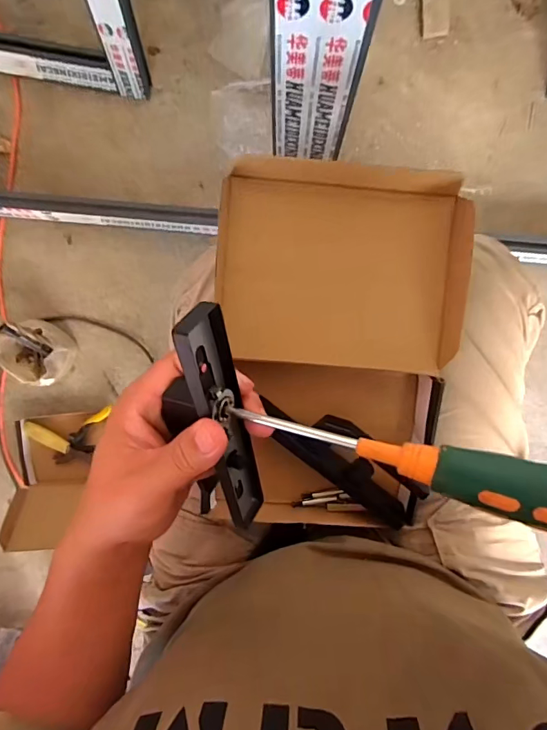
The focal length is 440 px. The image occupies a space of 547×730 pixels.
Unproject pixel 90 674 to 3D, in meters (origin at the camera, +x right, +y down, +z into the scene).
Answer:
(-0.141, 0.238, 0.310)

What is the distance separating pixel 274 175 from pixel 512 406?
0.296 m

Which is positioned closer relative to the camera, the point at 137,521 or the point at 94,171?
the point at 137,521

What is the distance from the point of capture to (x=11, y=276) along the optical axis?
3.017 feet

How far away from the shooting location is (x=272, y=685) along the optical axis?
0.267m

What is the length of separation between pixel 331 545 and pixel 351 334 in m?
0.193

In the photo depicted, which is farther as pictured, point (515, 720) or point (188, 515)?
point (188, 515)

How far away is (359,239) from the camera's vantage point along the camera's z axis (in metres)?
0.379

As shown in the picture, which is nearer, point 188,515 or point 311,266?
point 311,266

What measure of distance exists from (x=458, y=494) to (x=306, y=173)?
0.276 m

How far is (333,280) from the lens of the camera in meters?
0.384

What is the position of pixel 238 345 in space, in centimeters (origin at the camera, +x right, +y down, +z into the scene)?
(-3.1, -1.5, 37.4)

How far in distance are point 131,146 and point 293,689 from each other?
958mm

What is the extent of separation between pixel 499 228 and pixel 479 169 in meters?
0.120

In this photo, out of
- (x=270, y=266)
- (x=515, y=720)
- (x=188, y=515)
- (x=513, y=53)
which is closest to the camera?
(x=515, y=720)

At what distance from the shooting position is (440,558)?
1.315 ft

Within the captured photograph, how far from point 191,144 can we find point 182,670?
35.67 inches

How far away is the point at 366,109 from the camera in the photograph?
0.925 meters

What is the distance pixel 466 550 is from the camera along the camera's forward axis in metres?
0.399

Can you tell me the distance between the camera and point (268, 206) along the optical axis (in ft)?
1.214

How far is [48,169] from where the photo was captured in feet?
3.009

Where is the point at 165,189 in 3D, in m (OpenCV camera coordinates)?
(-0.217, -0.344, 0.915)

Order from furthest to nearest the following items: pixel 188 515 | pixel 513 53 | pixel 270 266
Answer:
pixel 513 53
pixel 188 515
pixel 270 266
